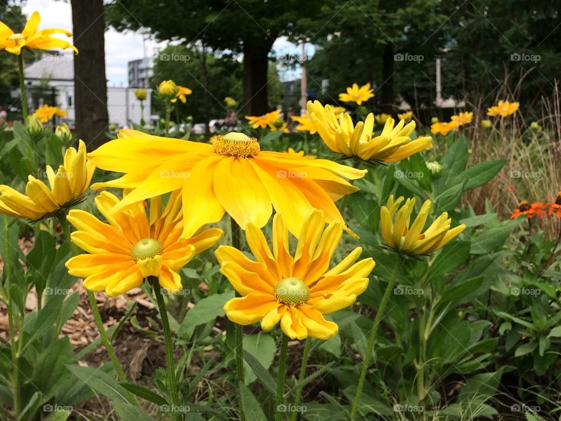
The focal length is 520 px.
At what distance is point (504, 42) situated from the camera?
11898mm

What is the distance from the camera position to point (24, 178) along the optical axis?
1.97 metres

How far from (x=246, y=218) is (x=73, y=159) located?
0.33 m

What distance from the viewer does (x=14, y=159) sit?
1970mm

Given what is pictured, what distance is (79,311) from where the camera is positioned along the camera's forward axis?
8.45ft

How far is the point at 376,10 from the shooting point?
483 inches

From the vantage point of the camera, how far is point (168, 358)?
888 millimetres

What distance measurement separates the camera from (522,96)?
11.1 m

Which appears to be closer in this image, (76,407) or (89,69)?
(76,407)

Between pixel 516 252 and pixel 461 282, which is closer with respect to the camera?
pixel 461 282

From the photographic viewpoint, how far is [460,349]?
1.63m

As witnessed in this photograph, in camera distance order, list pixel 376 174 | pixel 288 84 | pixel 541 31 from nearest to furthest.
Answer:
pixel 376 174 → pixel 541 31 → pixel 288 84

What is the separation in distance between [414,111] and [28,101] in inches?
1041

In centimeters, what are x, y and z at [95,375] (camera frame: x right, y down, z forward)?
(-37, 33, 104)

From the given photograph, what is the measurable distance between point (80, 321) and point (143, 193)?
1942mm

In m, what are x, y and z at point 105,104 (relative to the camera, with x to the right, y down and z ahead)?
(-1.66, -1.01, 4.98)

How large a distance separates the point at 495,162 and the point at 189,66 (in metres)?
30.3

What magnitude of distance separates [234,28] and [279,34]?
1.07 m

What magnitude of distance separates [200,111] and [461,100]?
28.6 m

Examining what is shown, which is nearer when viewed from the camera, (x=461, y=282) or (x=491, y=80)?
(x=461, y=282)

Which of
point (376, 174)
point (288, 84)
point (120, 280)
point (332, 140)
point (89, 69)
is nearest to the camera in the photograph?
point (120, 280)

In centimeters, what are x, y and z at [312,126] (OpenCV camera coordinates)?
(18, -47, 294)

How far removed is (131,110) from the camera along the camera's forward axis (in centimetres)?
4791
